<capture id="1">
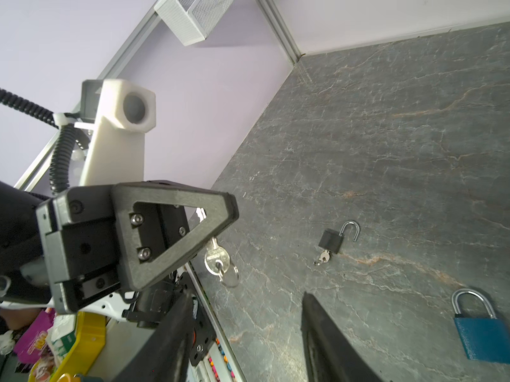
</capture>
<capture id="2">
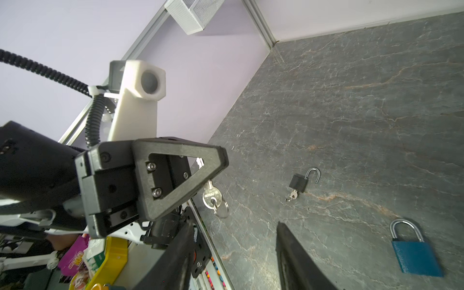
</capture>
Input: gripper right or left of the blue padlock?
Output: Left
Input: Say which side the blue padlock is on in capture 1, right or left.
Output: Right
